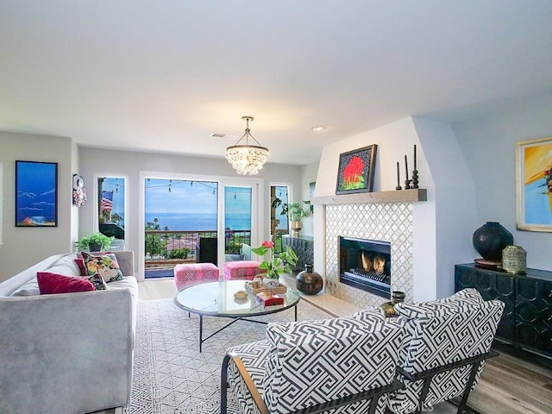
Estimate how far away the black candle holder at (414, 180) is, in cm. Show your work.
Opposite edges: (415, 169), (415, 188)
Physical size ≈ 22.1 cm
Apparent size = 188 - 169 = 19 px
Focal length ≈ 300 px
Depth = focal length × physical size / apparent size = 300 × 22.1 / 19 = 348.9 cm
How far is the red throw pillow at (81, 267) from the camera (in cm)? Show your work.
Opposite edges: (78, 257), (82, 276)
Physical size ≈ 21.8 cm
Apparent size = √((82 - 78)² + (276 - 257)²) = 19 px
Depth = focal length × physical size / apparent size = 300 × 21.8 / 19 = 344.2 cm
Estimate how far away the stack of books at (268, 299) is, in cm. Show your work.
Opposite edges: (257, 299), (284, 299)
Physical size ≈ 27.6 cm
Apparent size = 284 - 257 = 27 px
Depth = focal length × physical size / apparent size = 300 × 27.6 / 27 = 306.7 cm
